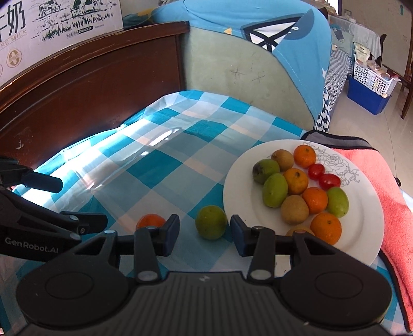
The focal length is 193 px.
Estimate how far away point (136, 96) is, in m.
0.353
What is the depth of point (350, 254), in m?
0.135
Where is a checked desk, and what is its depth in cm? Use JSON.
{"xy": [144, 165], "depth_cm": 25.6}
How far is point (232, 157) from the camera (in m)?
0.261
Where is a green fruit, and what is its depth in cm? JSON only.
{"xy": [210, 222], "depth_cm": 16.0}
